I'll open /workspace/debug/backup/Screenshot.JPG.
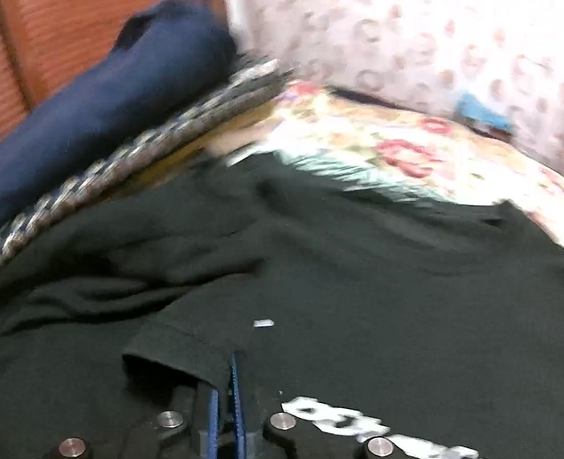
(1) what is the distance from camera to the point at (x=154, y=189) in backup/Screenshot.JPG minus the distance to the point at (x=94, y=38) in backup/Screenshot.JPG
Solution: Approximately -18.2 inches
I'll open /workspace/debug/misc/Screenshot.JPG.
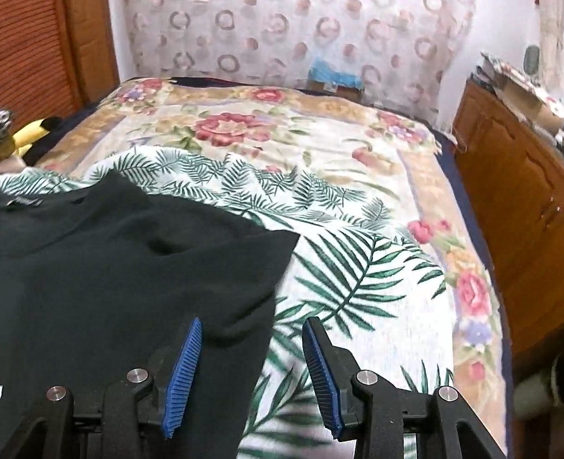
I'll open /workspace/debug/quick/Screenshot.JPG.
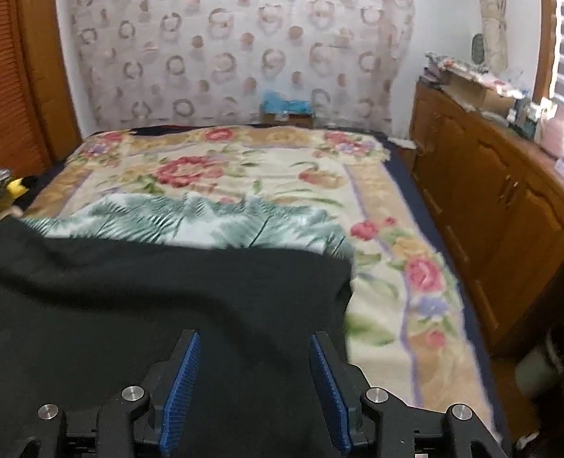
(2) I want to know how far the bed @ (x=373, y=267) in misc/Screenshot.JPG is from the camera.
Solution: Approximately 7.2 inches
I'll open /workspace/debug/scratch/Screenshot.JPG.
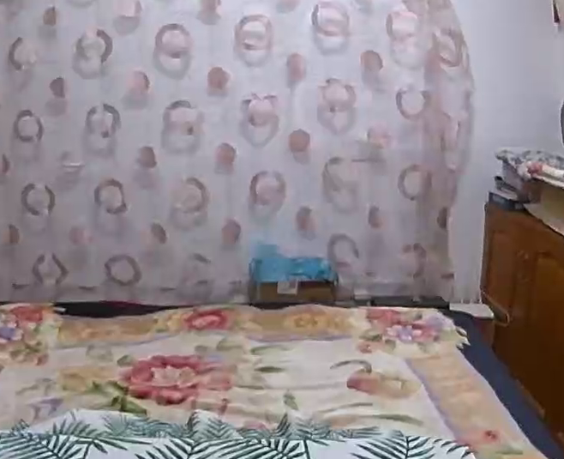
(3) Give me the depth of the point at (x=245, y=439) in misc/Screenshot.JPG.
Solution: Approximately 4.2 inches
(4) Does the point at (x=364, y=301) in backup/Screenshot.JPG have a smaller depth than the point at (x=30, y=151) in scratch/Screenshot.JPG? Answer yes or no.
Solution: Yes
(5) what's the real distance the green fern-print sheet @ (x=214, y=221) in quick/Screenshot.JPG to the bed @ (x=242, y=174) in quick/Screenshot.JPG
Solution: Approximately 27.8 inches
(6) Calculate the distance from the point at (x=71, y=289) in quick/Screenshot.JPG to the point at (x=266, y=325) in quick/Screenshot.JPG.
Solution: Approximately 7.5 inches
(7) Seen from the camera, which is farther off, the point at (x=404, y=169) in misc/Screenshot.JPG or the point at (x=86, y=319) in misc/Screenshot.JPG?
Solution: The point at (x=404, y=169) in misc/Screenshot.JPG
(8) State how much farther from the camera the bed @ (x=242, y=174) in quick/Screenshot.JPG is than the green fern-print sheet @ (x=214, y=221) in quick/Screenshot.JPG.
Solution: Approximately 26.8 inches
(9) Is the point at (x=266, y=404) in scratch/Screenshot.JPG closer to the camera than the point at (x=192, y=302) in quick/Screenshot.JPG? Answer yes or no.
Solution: No
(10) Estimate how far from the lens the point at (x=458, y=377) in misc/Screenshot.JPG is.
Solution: Approximately 14.8 inches
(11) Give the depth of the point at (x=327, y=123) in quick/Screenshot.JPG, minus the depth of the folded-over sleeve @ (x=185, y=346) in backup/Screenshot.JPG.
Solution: 71.7 inches
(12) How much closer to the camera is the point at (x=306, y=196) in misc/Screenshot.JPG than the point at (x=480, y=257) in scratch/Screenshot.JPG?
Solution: 65.9 inches
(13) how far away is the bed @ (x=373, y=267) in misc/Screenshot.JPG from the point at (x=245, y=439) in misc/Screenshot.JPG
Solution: Approximately 5.2 inches
